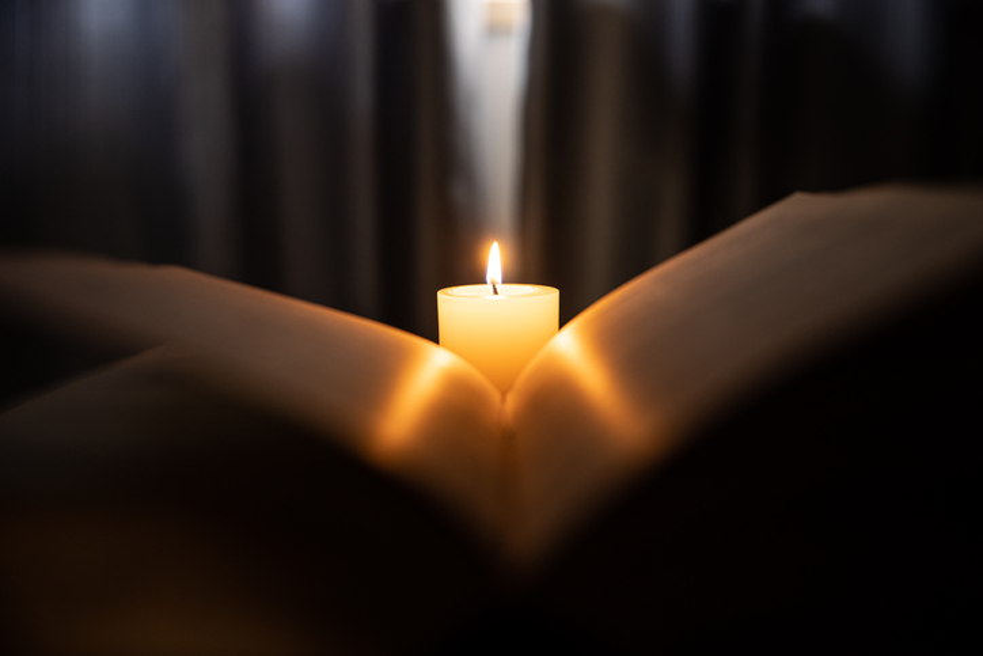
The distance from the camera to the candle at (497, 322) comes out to 14.6 in.
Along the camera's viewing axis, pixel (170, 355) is 9.2 in out.
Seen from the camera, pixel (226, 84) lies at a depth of 18.0 in.
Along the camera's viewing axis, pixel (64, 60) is 16.9 in out.
